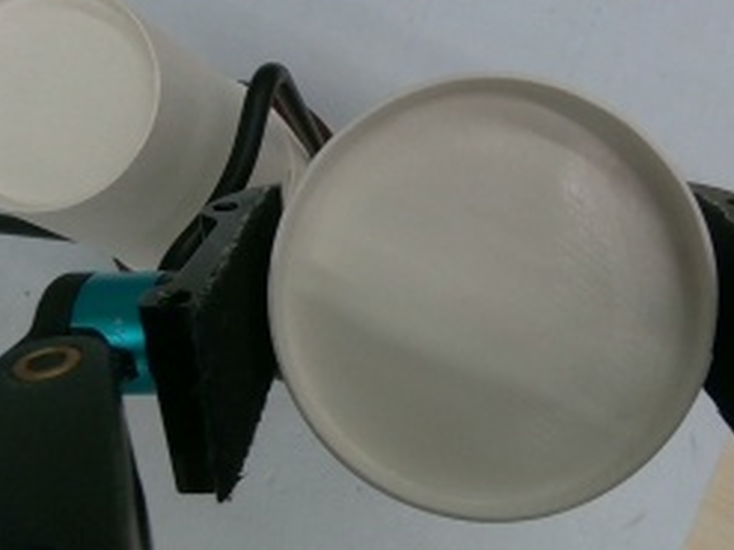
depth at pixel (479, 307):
3.6 in.
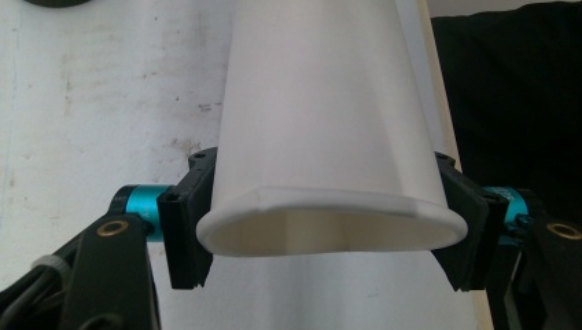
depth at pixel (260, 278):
7.2 in.
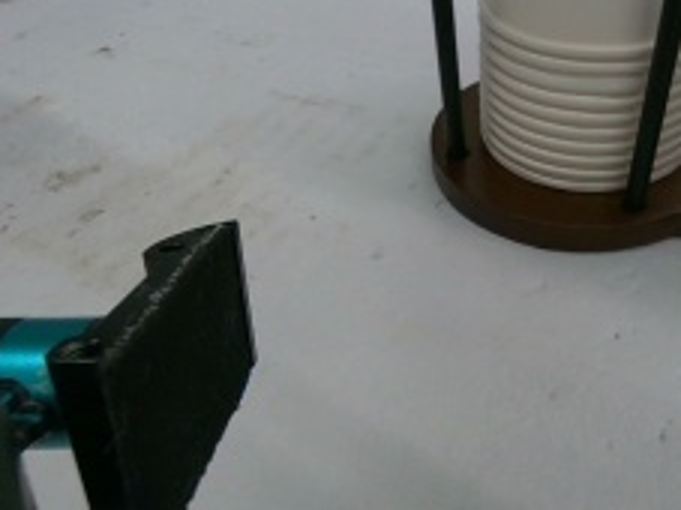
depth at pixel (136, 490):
3.0 in.
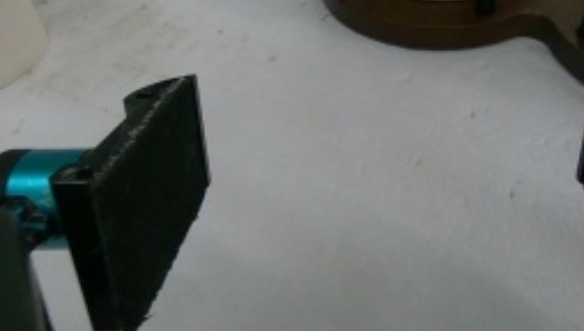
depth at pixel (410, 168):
5.7 in.
